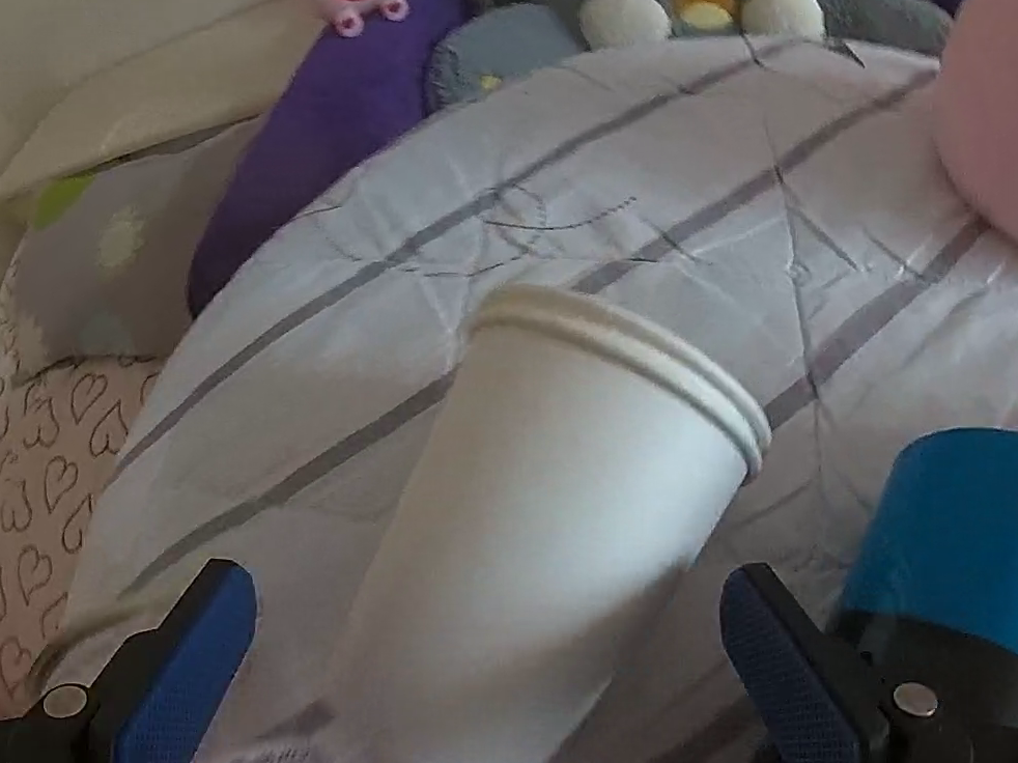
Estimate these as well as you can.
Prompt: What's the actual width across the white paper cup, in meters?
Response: 0.054 m.

